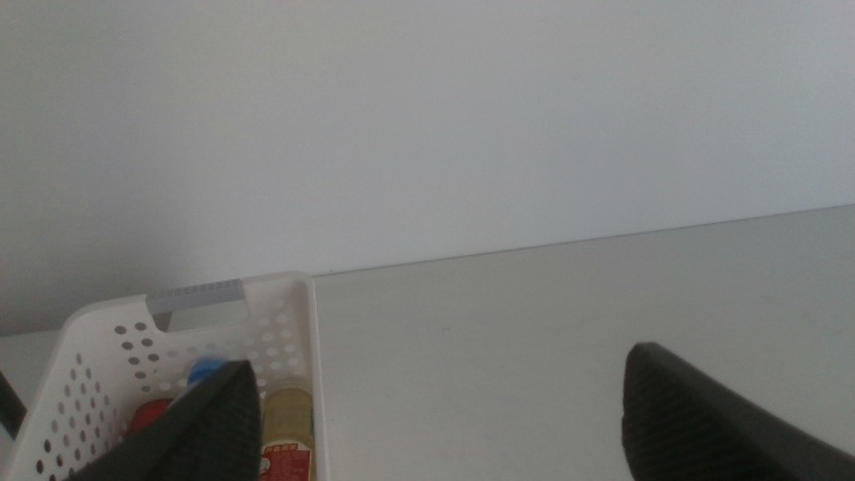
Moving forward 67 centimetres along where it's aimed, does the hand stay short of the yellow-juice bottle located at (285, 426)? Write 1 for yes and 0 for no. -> 0
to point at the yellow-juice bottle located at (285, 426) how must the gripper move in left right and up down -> Roughly 11.5 centimetres left and 24.1 centimetres down.
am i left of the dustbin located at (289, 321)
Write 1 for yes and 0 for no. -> 0
